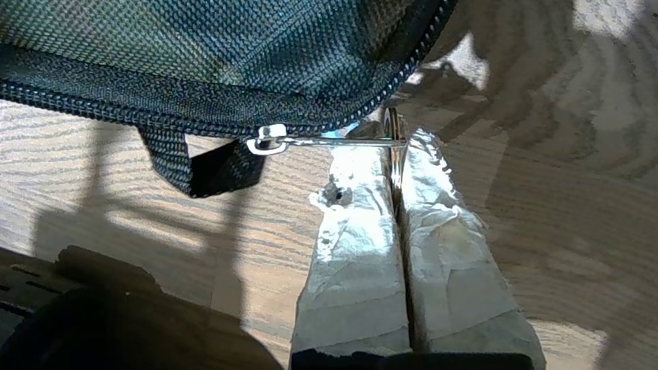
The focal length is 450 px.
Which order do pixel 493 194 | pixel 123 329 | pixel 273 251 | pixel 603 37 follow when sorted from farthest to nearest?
pixel 123 329 → pixel 273 251 → pixel 493 194 → pixel 603 37

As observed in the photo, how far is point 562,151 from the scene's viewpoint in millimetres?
254

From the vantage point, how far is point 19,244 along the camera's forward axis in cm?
36.8

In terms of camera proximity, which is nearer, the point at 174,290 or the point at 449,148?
the point at 449,148

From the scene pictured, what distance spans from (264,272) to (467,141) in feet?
0.557

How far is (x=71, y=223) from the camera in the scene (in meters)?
0.348

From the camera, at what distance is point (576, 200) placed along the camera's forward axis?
263mm

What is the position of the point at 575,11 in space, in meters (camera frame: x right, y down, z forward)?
(0.128, -0.090, 0.224)

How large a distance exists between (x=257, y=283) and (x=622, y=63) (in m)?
0.271

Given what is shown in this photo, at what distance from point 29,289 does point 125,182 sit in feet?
0.290

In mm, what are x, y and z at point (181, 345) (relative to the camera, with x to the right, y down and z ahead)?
(-118, 129, 374)

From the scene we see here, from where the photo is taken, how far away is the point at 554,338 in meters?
0.303

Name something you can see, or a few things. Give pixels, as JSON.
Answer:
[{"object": "slider", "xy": [269, 139]}]

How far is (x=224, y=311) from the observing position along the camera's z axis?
1.153ft

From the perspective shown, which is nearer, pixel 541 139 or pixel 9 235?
pixel 541 139

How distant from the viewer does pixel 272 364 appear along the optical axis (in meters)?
0.364

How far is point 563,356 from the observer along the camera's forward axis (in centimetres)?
30.8
